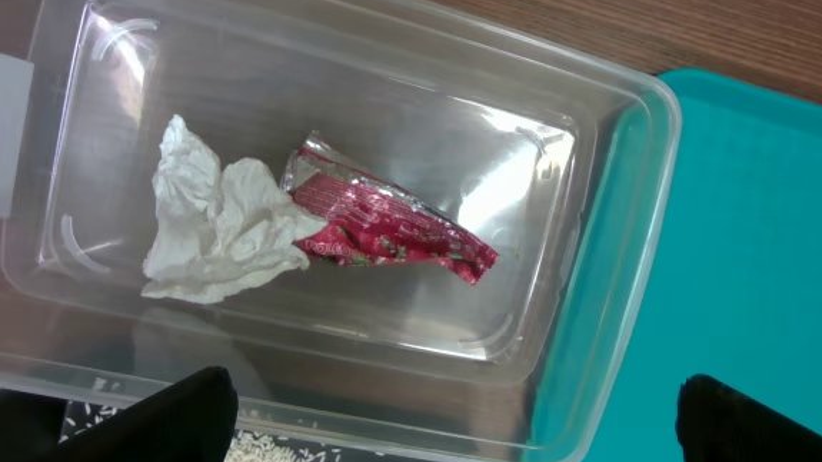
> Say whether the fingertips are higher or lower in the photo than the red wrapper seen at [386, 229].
In the photo, the fingertips appear lower than the red wrapper seen at [386, 229].
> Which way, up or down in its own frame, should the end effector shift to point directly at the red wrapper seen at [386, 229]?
In the gripper's frame, pointing straight at the red wrapper seen at [386, 229] requires the gripper to move down.
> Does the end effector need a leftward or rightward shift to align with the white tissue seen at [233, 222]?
My answer: left.
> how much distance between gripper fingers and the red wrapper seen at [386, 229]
My estimate: 17.2 centimetres.
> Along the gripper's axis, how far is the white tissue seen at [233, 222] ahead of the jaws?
Around 14.5 centimetres to go.
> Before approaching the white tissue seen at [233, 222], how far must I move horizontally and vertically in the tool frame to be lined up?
Move 11.6 centimetres to the left and 3.0 centimetres down.
